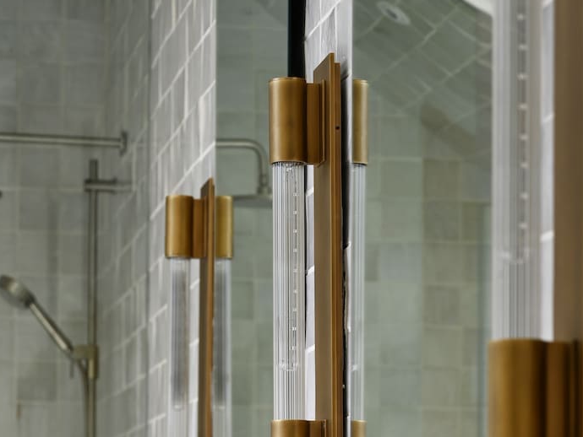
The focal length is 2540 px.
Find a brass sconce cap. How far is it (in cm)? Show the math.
Position in the image: (288, 121)
Endpoints: (287, 79), (288, 162)
Size in the image = √((288 - 287)² + (162 - 79)²) = 83 px
True size ≈ 10.7 cm
Distance from the camera = focal length × true size / size in the image = 2540 × 10.7 / 83 = 327.4 cm
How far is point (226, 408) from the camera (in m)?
3.998
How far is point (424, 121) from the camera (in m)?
2.891
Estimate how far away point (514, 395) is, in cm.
242.7
